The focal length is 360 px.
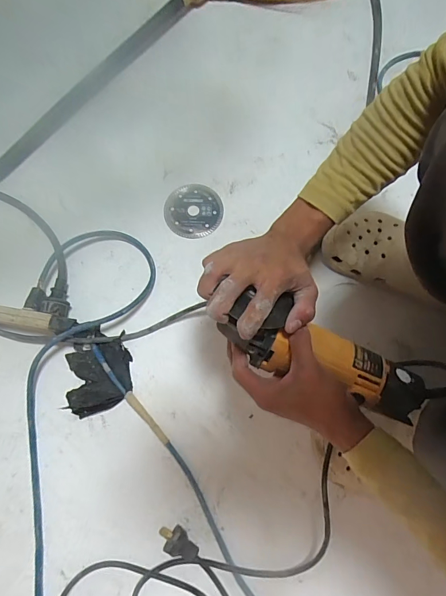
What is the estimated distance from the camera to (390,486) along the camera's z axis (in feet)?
1.034

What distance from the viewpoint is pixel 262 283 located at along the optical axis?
352 millimetres

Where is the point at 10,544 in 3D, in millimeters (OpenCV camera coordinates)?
(-284, 328, 478)

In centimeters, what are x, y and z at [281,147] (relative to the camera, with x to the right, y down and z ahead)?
(10.9, -28.0, 66.7)

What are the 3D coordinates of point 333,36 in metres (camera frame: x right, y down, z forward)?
(0.219, -0.515, 0.707)

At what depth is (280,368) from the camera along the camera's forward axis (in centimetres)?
39.2

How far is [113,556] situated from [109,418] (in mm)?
174

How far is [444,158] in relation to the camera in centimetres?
24.4

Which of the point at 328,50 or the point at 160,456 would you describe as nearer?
the point at 160,456

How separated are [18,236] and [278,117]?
1.711 feet

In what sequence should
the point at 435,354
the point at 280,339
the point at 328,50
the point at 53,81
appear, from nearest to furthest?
the point at 280,339, the point at 435,354, the point at 328,50, the point at 53,81

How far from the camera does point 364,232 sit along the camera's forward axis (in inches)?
22.04

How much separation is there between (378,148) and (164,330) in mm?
370

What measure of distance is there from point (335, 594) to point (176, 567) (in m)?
0.212

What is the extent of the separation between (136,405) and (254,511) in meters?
0.223

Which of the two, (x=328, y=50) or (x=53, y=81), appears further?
(x=53, y=81)

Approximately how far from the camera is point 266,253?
374 millimetres

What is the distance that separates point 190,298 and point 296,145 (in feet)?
1.172

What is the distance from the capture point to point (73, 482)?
49.7 centimetres

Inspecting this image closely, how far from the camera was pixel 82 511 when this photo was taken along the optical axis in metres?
0.488

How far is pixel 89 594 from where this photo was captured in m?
0.462

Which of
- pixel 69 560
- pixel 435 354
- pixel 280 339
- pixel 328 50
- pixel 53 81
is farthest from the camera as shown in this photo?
pixel 53 81

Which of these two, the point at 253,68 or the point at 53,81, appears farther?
the point at 53,81
